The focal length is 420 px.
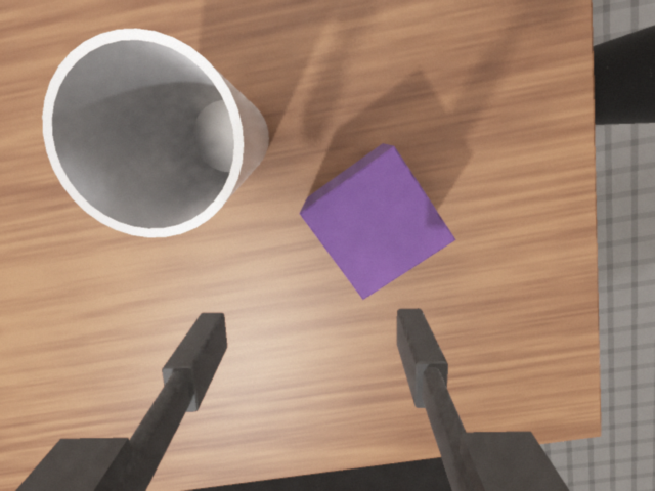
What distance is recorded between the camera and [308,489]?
63.3cm

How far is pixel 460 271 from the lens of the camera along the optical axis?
268mm

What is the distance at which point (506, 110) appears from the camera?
24.3 cm

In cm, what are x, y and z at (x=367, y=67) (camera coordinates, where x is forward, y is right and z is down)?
(23.9, 2.3, -10.1)

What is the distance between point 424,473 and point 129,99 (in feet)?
2.099

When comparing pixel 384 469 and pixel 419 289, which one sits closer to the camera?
pixel 419 289

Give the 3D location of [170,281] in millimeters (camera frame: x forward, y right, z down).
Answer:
(275, -102, 24)

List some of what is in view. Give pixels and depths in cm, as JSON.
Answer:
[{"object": "block", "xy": [376, 220], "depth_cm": 20.5}, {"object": "cup", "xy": [148, 133], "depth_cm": 19.9}]

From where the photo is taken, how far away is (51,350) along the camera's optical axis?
29.1 cm

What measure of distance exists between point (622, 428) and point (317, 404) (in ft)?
3.808

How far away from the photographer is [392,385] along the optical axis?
29.0 centimetres

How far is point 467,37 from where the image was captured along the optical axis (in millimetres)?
233

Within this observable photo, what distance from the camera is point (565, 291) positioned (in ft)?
0.884

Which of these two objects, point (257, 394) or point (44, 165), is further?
point (257, 394)

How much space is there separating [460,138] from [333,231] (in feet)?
0.334

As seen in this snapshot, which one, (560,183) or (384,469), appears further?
(384,469)

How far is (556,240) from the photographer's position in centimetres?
26.1

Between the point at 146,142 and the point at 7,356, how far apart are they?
0.209 metres
